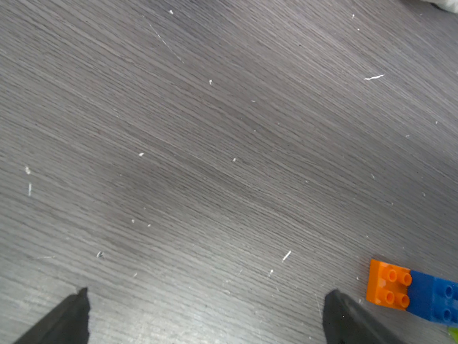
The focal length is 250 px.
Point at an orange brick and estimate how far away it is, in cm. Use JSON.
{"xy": [389, 281], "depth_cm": 20.4}
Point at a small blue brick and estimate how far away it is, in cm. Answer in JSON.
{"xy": [437, 296], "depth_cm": 19.6}
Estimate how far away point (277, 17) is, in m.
0.213
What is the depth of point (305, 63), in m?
0.217
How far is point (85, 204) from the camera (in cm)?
16.1
